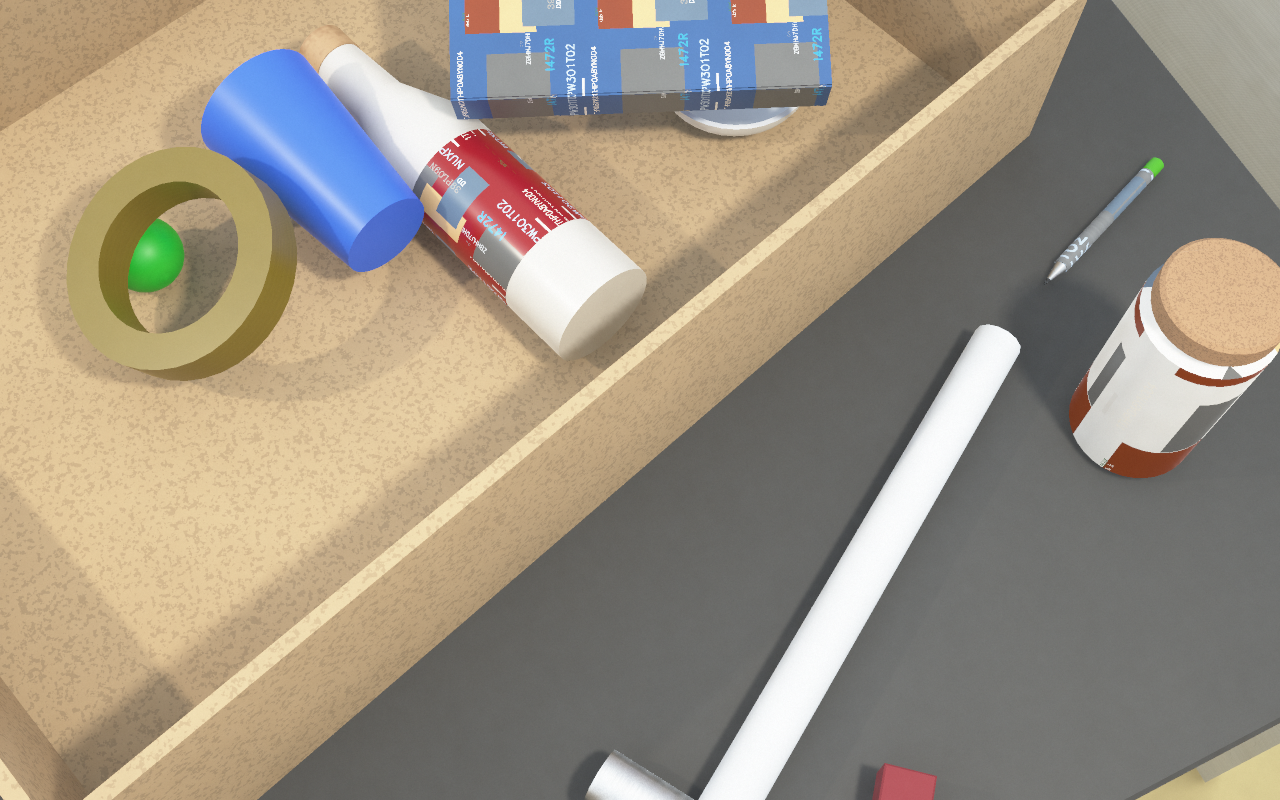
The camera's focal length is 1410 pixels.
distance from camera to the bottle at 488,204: 705 millimeters
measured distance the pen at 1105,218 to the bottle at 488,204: 335 millimeters
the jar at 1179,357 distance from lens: 608 millimeters
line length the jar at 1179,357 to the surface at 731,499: 220 millimeters
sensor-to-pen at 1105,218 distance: 769 millimeters
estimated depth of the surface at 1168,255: 769 millimeters
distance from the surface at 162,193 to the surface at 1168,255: 528 millimeters
